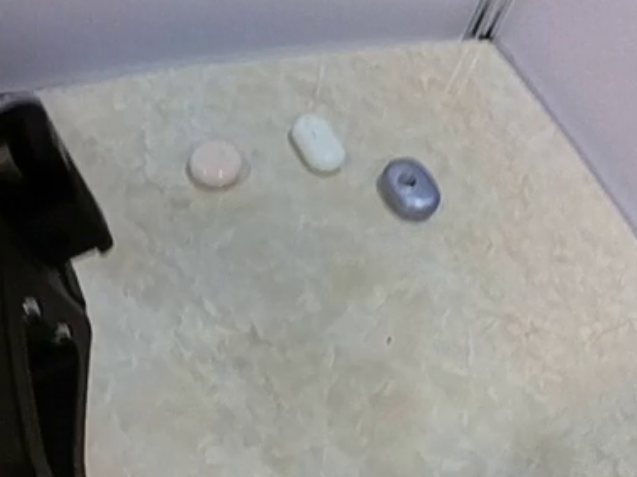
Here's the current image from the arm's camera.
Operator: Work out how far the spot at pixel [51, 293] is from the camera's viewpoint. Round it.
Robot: 13 centimeters
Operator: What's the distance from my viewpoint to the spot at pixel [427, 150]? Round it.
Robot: 59 centimeters
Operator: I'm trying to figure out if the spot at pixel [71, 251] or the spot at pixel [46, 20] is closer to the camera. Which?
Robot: the spot at pixel [71, 251]
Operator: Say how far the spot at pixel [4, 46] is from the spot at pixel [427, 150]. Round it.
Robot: 47 centimeters
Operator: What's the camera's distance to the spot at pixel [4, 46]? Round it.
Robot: 52 centimeters
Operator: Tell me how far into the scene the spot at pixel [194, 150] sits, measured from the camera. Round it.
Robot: 51 centimeters
